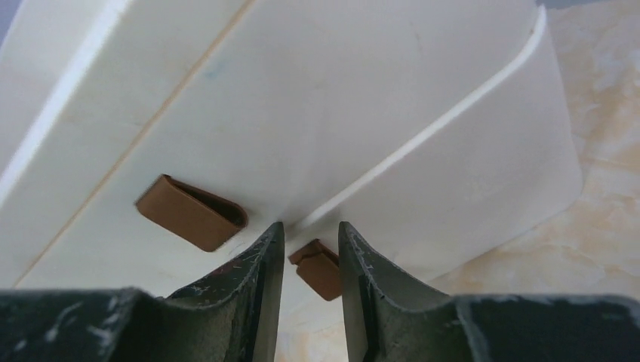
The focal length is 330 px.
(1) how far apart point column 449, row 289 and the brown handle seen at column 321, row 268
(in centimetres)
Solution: 12.5 centimetres.
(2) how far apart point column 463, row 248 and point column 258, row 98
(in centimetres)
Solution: 17.8 centimetres.
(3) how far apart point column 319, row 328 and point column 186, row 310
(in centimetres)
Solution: 27.4 centimetres.
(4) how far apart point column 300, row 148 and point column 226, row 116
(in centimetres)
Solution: 2.8 centimetres.
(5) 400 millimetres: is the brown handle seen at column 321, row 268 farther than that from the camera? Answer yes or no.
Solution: No.
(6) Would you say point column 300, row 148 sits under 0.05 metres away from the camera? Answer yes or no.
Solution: No.
